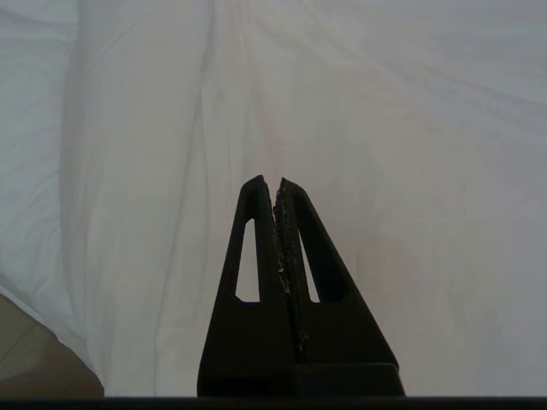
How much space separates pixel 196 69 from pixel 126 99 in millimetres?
57

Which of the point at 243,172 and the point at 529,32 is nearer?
the point at 243,172

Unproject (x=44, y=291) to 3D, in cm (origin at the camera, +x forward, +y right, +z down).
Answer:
(26.7, -17.4, 6.6)

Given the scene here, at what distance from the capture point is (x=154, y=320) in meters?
0.212

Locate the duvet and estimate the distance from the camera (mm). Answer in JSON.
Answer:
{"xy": [395, 113], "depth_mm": 291}

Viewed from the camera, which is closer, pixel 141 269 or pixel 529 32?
pixel 141 269

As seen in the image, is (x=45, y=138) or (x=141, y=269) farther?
(x=45, y=138)

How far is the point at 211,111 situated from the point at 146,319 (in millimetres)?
148

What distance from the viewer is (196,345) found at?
198mm

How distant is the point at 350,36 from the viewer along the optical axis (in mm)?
321

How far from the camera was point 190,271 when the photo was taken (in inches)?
8.74

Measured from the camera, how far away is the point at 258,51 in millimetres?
294

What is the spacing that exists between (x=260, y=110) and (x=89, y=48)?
0.144 m

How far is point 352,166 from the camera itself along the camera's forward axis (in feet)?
0.858

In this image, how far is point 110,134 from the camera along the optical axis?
24.9cm

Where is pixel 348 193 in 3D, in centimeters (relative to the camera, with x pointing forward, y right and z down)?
(25.1, 5.0, -0.8)

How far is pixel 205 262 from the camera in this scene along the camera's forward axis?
8.85 inches

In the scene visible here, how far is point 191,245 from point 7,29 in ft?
1.025
